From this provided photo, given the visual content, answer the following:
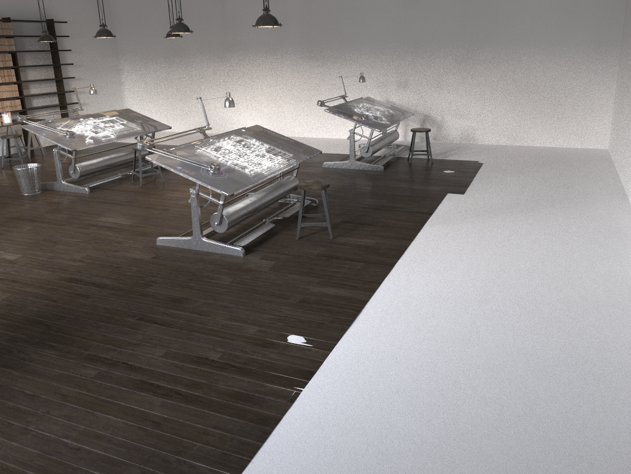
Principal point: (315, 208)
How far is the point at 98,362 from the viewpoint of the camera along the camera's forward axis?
3.34 metres

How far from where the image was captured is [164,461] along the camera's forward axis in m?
2.53

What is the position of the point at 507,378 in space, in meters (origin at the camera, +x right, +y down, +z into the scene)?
(1.08, 0.95, 3.07)

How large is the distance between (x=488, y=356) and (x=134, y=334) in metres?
2.29

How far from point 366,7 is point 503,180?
15.3 ft

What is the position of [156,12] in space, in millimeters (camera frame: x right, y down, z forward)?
(-3497, -4322, 12027)

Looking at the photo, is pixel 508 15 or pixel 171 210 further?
pixel 508 15

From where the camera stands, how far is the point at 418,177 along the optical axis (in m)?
7.69

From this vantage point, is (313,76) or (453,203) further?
(313,76)

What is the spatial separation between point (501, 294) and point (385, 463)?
200 centimetres

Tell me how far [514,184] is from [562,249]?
7.80 ft

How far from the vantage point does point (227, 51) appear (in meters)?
11.6

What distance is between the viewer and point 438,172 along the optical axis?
796 cm

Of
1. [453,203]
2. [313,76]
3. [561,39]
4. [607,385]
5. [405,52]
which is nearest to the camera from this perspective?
[607,385]

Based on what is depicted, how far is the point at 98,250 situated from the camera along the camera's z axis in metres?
5.24

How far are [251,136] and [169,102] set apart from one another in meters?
7.03

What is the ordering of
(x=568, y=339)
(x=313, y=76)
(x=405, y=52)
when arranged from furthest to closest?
(x=313, y=76) → (x=405, y=52) → (x=568, y=339)

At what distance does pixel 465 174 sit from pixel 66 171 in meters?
6.24

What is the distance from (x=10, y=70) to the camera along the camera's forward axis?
10.1 m

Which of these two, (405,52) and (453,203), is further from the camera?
(405,52)

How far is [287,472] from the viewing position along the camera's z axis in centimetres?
244

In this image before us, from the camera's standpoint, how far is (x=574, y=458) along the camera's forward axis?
2467mm

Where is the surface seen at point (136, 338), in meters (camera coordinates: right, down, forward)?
(-1.18, 0.86, 3.61)
